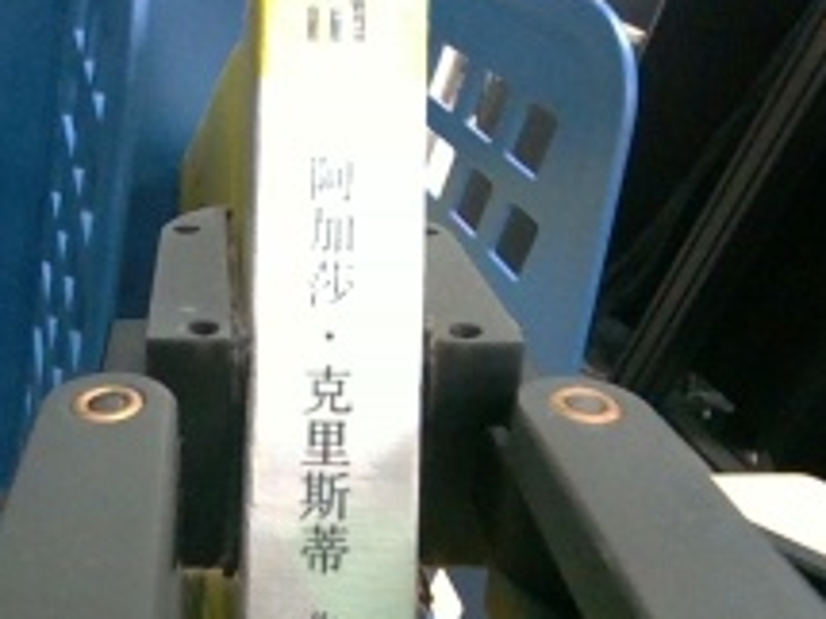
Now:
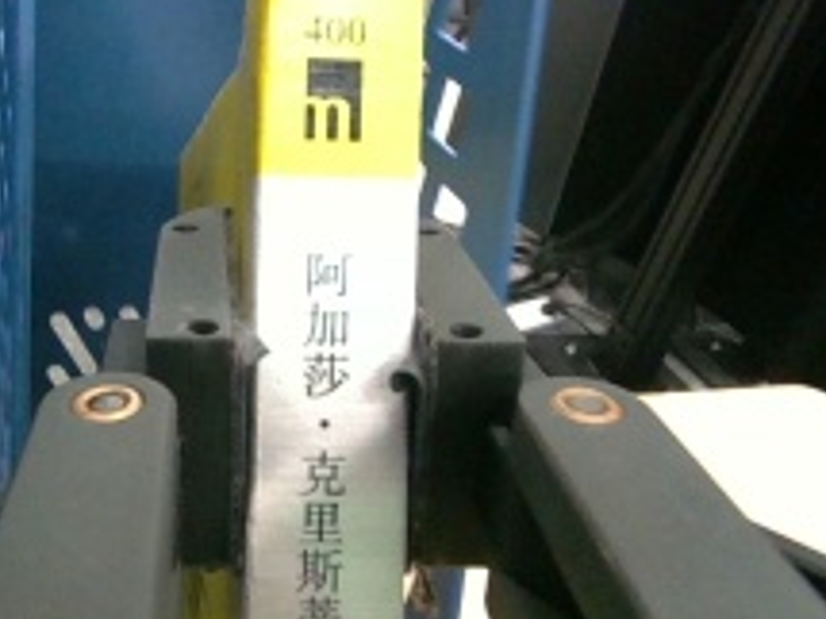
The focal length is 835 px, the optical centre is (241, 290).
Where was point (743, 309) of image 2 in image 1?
[737, 382]
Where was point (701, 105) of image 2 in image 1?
[705, 175]
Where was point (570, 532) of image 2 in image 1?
on the gripper
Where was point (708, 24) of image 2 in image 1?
[717, 97]
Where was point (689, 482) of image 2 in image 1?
on the gripper
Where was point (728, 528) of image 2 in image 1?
on the gripper
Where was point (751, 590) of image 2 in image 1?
on the gripper
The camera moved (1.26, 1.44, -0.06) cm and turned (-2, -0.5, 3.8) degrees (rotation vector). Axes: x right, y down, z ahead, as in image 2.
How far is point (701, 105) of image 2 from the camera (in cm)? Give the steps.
Same point in image 1: (705, 175)
Lens distortion: small
With the camera's turn undone = (705, 175) rotated by (2, 0.5, -3.8) degrees = (708, 113)
Disparity in y = 113 - 105 = 8 px, too small to triangulate
Depth ≈ 147.8 cm
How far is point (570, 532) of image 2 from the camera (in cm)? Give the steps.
Same point in image 1: it moves with the camera, so can't triangulate
Depth ≈ 6.5 cm
